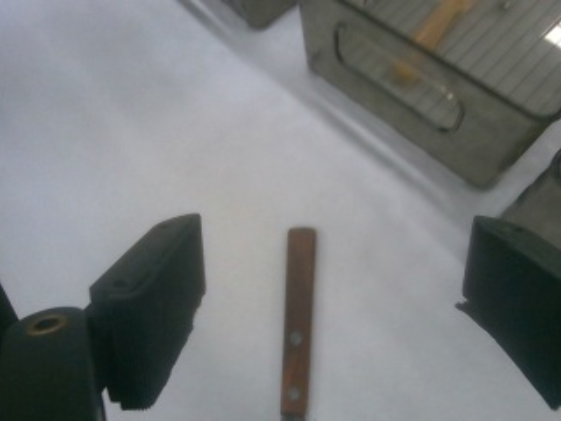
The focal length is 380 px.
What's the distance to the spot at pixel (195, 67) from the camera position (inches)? Around 11.3 in
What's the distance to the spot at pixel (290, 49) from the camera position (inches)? Around 11.0 in
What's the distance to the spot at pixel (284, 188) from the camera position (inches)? Around 9.5 in
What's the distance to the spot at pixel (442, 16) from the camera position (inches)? Around 10.3 in
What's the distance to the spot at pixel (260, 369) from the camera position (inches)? Around 8.2 in
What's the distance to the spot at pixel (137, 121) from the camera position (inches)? Around 10.9 in
